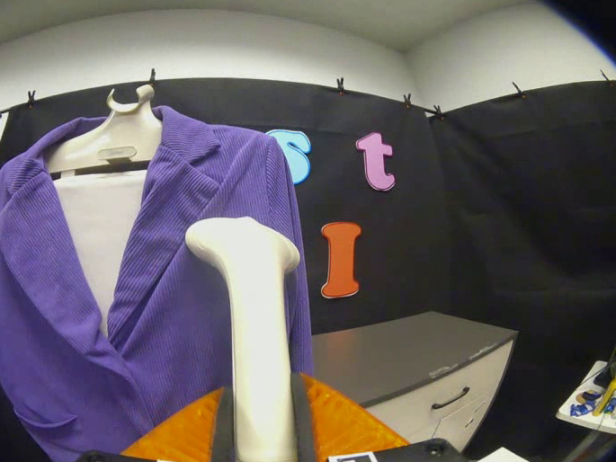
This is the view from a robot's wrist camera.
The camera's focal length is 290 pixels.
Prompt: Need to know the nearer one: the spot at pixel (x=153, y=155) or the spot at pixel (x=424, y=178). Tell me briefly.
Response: the spot at pixel (x=153, y=155)

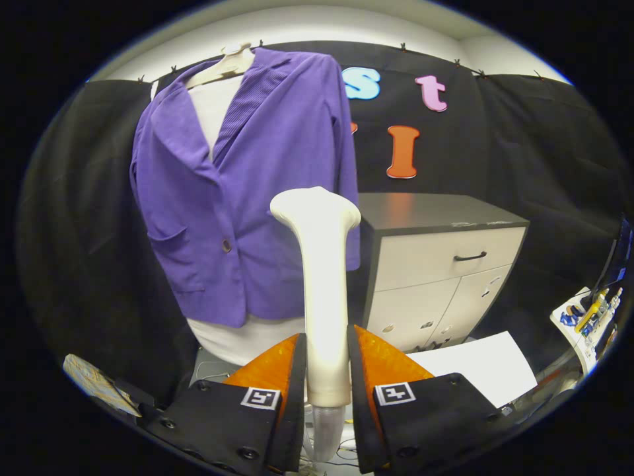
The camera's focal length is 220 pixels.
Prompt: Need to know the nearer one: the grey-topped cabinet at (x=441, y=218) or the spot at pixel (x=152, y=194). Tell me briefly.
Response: the spot at pixel (x=152, y=194)

